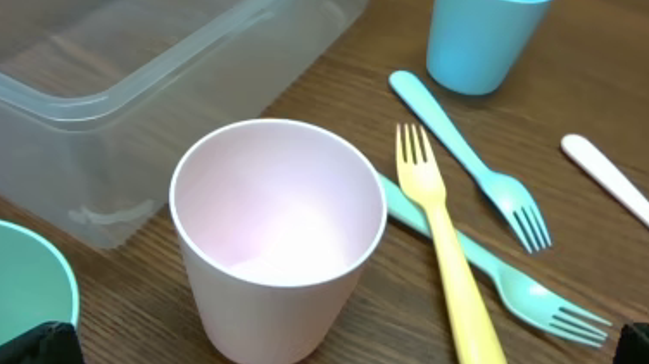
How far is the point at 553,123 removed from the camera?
0.387 metres

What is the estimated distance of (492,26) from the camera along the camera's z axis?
340mm

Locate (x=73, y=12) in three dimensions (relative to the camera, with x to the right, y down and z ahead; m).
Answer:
(-0.176, -0.119, 0.390)

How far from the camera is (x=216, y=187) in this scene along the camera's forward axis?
0.752 ft

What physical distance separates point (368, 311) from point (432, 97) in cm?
16.9

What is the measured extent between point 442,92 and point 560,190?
107mm

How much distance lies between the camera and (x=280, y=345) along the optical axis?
0.214m

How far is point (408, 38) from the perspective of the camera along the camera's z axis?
1.443 feet

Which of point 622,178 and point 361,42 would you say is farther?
point 361,42

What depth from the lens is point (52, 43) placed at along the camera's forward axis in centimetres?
37.2

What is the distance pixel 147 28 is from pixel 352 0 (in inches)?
5.91

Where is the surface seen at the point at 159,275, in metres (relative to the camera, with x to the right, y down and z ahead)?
(-0.077, 0.043, 0.266)

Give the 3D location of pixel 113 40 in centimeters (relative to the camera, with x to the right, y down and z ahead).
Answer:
(-14.5, -9.8, 38.4)

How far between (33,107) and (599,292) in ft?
0.908

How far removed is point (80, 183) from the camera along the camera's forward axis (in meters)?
0.226

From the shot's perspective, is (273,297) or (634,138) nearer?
(273,297)

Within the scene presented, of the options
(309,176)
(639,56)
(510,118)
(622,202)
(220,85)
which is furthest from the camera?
(639,56)

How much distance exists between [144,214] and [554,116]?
286 millimetres

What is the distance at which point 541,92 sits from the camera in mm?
413

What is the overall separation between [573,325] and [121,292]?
0.214m

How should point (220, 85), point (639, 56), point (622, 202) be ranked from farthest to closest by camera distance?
point (639, 56), point (622, 202), point (220, 85)

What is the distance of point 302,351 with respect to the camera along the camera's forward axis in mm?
228
